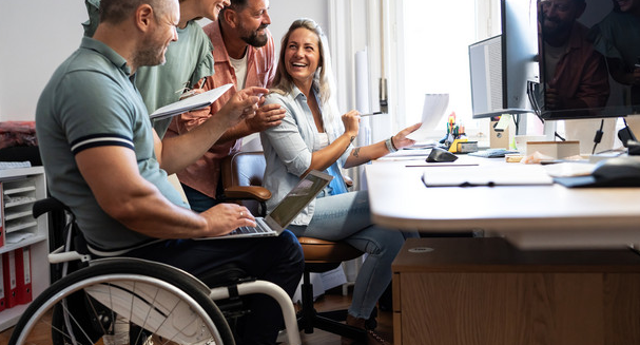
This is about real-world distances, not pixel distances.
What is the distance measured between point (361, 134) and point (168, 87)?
4.52 feet

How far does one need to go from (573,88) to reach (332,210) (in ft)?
2.79

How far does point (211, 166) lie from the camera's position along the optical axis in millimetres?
2550

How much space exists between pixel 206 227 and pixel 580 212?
877 mm

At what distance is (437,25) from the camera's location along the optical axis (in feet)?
11.9

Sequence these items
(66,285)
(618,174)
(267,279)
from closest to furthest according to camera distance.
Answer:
1. (618,174)
2. (66,285)
3. (267,279)

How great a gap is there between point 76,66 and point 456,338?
0.96m

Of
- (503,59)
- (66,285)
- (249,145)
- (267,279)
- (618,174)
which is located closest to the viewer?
(618,174)

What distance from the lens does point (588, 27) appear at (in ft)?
5.67

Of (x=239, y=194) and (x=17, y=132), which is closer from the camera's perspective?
(x=239, y=194)

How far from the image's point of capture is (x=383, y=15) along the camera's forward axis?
139 inches

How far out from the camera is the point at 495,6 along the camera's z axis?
3369mm

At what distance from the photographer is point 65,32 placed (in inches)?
145

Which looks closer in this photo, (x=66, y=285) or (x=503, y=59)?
(x=66, y=285)

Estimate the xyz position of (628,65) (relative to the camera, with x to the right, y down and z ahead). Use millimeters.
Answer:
(751, -259, 1619)

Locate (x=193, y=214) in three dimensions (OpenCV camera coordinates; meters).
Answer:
(-0.28, 0.09, 1.45)

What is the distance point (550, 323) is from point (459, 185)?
37 cm

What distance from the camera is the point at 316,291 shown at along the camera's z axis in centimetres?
327

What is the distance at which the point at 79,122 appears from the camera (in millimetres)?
1309

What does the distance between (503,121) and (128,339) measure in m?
1.56

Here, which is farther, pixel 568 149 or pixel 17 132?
pixel 17 132

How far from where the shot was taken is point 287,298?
1.48 m

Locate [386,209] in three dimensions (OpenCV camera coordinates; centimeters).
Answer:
(9, 5, 94)
